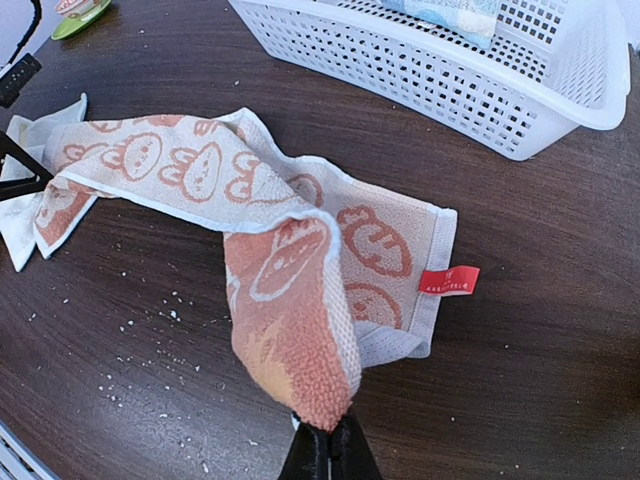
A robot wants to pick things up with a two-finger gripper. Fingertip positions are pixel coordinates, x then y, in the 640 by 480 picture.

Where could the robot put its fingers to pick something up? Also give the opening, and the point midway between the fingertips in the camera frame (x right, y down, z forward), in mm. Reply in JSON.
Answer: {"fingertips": [[447, 329], [452, 242]], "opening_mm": 60, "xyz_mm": [82, 30, 211]}

